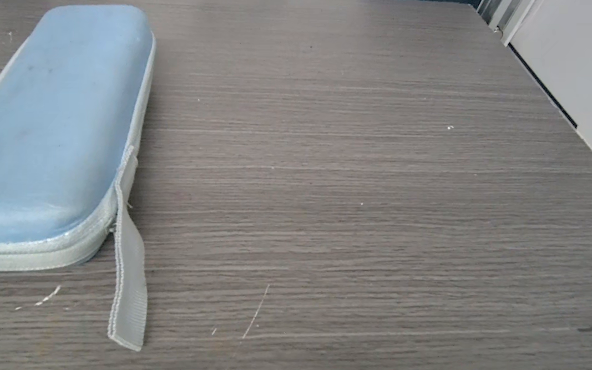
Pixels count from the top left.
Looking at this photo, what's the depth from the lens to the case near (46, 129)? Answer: I'd say 15.6 centimetres.
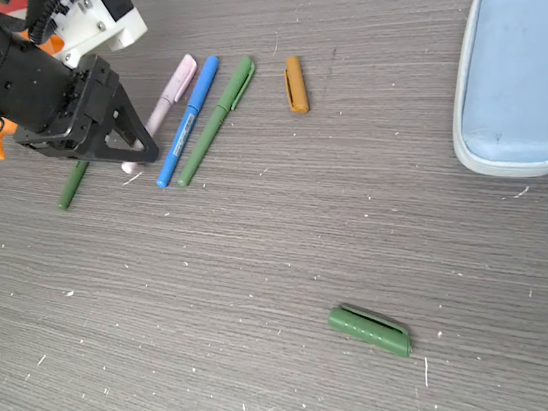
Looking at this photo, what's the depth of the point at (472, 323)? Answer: I'd say 27.2 centimetres.
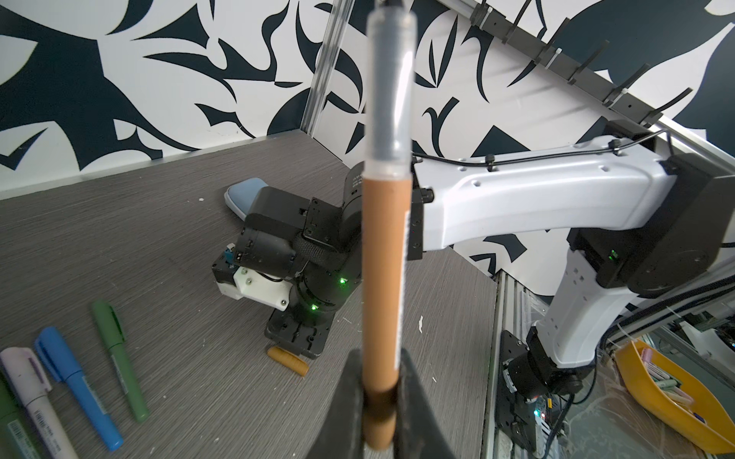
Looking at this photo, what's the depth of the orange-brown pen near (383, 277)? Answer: I'd say 5.5 centimetres.
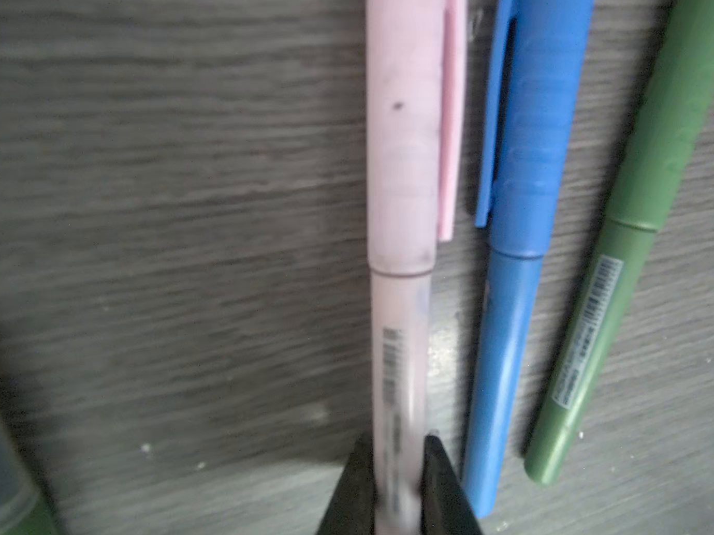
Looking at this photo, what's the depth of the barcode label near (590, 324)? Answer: I'd say 8.7 centimetres.
